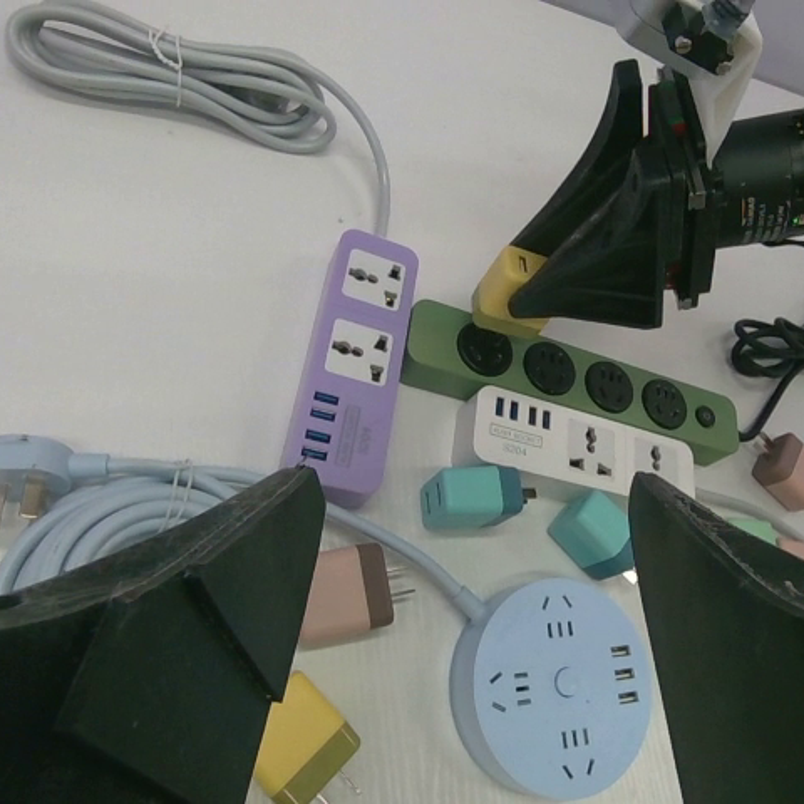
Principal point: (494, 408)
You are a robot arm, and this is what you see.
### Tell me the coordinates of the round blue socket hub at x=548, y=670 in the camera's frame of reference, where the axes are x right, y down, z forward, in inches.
(1.1, 5.3, 13.3)

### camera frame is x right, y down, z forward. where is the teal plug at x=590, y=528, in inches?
(2.1, 2.7, 14.6)

